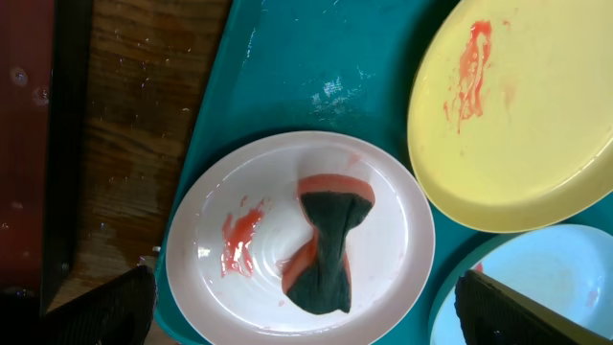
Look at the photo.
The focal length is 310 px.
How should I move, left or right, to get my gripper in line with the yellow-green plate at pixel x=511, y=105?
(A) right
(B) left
(A) right
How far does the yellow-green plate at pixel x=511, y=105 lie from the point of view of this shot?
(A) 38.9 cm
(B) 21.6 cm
(B) 21.6 cm
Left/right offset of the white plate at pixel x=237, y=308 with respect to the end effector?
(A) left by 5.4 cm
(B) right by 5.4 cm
(A) left by 5.4 cm
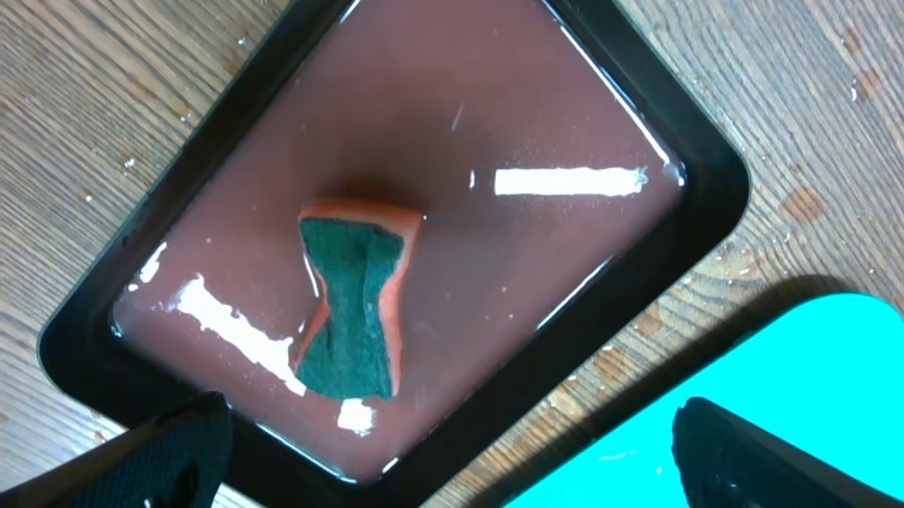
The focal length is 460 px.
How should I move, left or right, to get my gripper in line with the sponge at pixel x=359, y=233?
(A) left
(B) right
(A) left
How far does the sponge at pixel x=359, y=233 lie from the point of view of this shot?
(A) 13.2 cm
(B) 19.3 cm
(B) 19.3 cm
